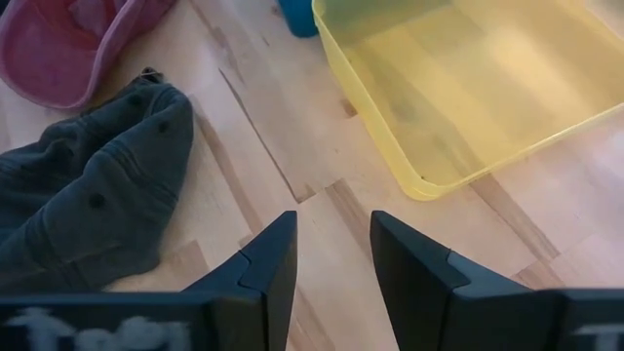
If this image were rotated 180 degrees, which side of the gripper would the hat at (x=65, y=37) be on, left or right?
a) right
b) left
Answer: a)
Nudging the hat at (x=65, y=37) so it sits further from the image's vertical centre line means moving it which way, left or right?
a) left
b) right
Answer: a)
